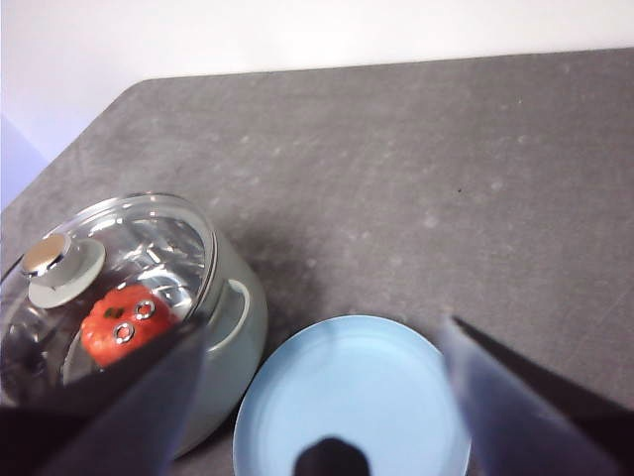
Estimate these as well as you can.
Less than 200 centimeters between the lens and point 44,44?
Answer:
yes
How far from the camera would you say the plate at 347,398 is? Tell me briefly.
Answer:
Around 40.6 centimeters.
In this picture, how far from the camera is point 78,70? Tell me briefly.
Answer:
105.7 centimeters from the camera.
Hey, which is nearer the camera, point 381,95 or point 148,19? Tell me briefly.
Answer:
Should be point 381,95.
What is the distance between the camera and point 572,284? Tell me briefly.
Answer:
Approximately 41.4 centimeters.
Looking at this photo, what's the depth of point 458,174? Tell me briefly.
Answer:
Point 458,174 sits about 54.4 centimeters away.
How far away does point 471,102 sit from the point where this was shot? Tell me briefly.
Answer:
The depth is 62.1 centimeters.
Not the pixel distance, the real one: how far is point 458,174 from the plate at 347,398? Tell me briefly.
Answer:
Roughly 29.8 centimeters.
